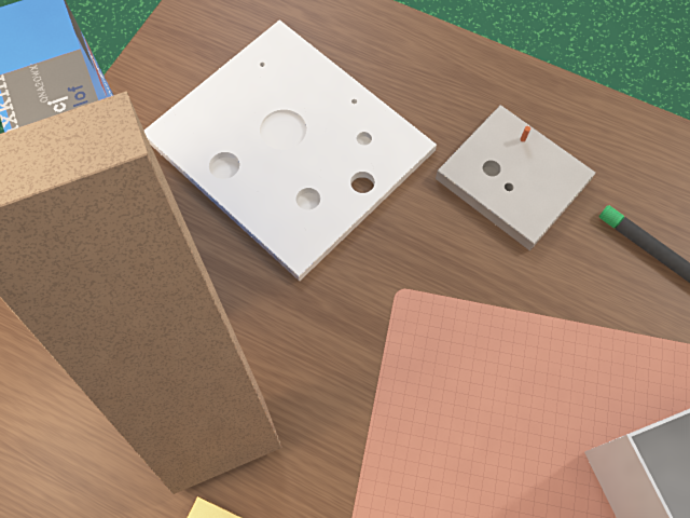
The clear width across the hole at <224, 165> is 0.022 meters.
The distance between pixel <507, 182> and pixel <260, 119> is 0.185 meters.
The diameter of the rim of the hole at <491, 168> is 0.013 meters.
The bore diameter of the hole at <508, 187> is 0.007 meters.
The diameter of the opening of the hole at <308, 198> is 0.017 meters.
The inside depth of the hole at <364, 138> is 0.006 meters.
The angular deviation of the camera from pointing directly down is 22°.
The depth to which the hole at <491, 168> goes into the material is 0.009 meters.
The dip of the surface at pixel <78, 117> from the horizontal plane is 16°.
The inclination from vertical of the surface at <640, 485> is 0°.
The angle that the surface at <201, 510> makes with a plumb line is 90°.
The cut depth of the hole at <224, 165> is 0.007 meters.
